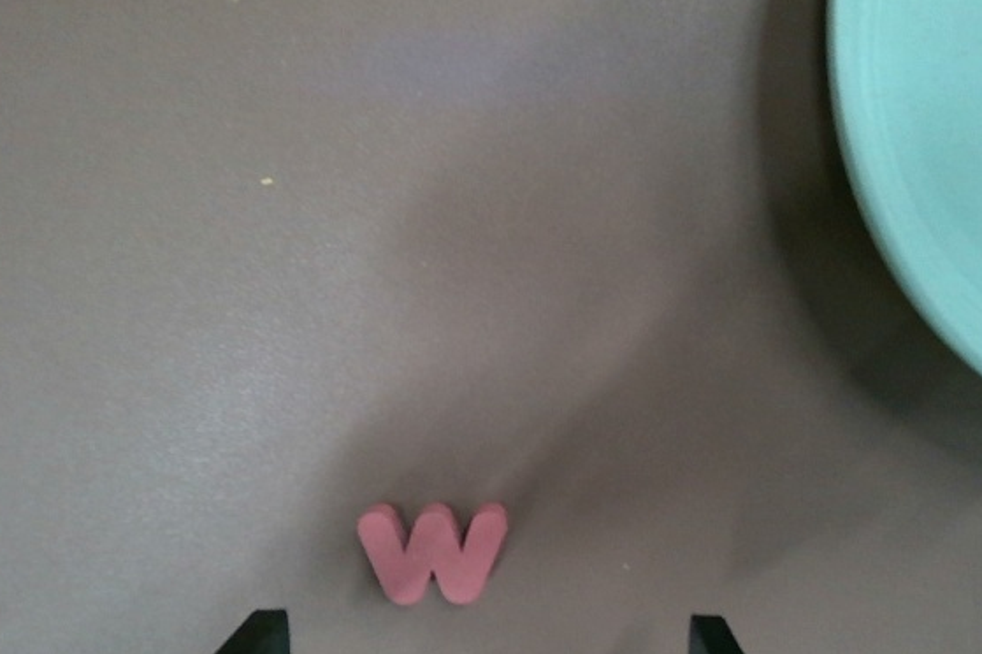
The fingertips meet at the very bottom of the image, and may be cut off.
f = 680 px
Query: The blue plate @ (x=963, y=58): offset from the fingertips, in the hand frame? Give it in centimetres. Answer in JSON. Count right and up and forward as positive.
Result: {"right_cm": 11.0, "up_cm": 13.5, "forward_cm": 0.9}
